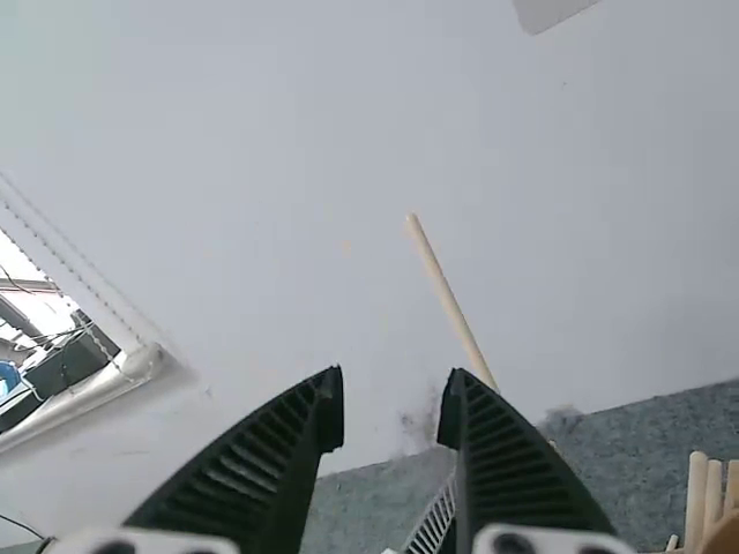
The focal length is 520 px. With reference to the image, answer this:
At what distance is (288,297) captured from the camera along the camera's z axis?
0.523 metres

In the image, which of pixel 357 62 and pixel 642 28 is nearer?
pixel 642 28

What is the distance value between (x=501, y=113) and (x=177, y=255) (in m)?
0.343

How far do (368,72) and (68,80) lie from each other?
267mm

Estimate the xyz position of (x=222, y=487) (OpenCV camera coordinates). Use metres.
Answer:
(-0.026, 0.034, 0.085)

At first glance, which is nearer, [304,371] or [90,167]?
[90,167]

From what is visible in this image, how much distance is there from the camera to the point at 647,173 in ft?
1.228

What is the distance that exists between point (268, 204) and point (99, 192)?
6.92 inches

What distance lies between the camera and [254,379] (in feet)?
1.987

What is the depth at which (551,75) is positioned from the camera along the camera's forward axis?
1.160 feet

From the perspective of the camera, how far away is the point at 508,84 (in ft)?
1.190

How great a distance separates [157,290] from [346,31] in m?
0.345

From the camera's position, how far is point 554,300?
0.451 m

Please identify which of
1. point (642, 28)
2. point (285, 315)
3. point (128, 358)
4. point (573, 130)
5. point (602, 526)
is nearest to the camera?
point (602, 526)

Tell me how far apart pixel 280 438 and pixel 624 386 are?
1.523ft

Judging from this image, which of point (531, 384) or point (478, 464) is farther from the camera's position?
point (531, 384)

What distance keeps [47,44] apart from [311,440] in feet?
1.570

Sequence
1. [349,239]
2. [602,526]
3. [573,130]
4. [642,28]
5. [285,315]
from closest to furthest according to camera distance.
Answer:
[602,526] → [642,28] → [573,130] → [349,239] → [285,315]

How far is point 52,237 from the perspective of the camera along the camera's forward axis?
553 millimetres

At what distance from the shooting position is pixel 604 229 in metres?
0.405

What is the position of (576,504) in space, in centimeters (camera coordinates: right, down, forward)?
(3.1, 3.6, 8.3)

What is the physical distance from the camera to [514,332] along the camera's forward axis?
48.1 cm

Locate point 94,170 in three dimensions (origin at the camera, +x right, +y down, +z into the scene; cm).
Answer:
(-27.0, -10.1, 49.2)
